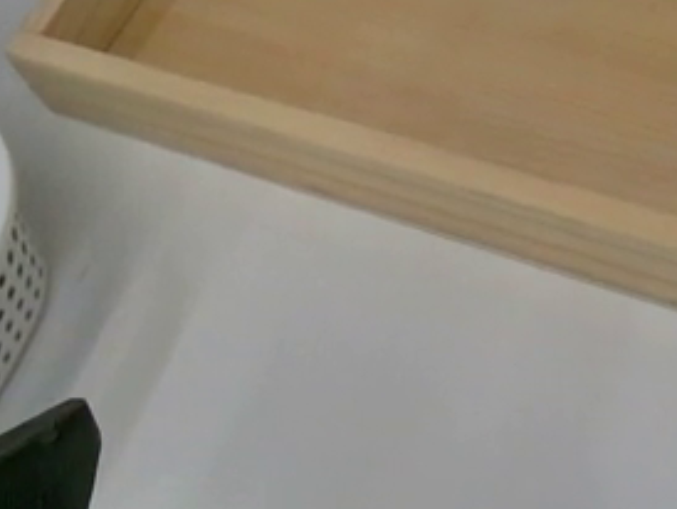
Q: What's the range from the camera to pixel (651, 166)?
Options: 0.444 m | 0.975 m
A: 0.444 m
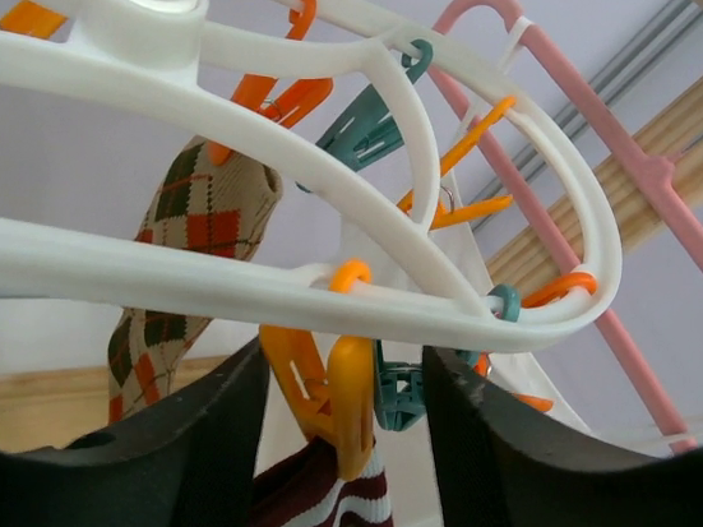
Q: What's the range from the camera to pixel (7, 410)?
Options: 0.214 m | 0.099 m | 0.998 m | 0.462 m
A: 0.462 m
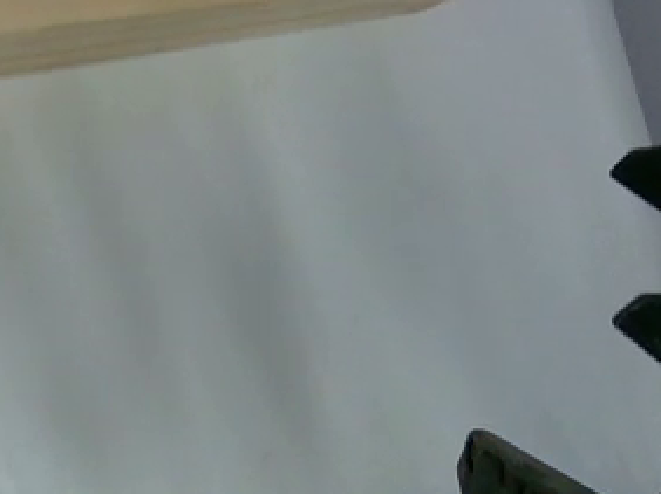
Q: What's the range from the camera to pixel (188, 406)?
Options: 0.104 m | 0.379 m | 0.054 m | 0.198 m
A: 0.379 m
